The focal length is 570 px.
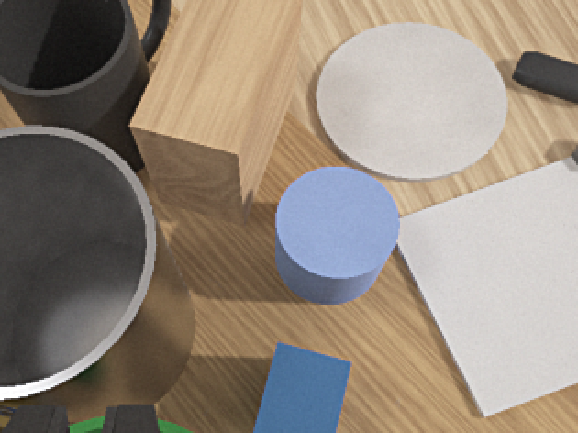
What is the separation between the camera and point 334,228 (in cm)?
24.4

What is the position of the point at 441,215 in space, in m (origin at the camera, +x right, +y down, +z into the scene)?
(0.071, 0.001, 0.289)

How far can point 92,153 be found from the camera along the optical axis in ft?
0.623

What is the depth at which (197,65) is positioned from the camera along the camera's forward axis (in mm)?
240

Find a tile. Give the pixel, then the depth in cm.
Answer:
(534,287), 27.6 cm

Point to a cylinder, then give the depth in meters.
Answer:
(334, 233), 0.243 meters

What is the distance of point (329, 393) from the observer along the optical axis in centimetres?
22.0

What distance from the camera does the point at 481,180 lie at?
30.2cm

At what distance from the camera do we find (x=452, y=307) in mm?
270

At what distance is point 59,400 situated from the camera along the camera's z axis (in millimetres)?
170

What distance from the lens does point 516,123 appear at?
0.316m

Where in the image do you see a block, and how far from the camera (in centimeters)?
[303, 400], 21.8 centimeters

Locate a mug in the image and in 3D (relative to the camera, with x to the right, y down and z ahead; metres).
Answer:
(33, 276), at (-0.126, 0.030, 0.266)
